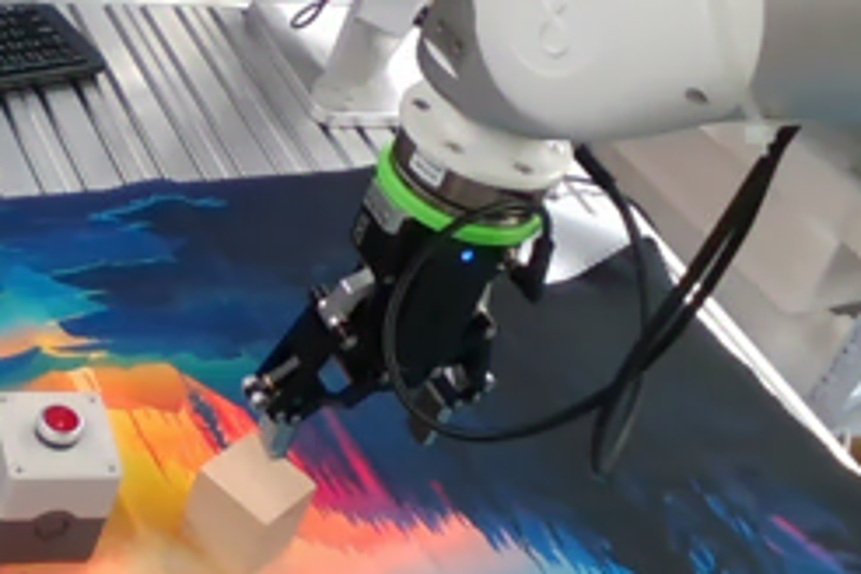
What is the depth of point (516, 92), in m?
0.58
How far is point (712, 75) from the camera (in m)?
0.52
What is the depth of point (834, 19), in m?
0.48
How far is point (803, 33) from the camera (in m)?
0.49
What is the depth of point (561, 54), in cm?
55.4
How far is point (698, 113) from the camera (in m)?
0.54
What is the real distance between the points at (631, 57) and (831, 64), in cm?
6.9
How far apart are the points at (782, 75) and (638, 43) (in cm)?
5.0
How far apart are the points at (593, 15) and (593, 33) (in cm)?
0.6
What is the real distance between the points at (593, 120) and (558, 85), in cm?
1.7
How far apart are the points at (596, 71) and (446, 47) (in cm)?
20.5
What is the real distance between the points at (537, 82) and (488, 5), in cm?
3.5
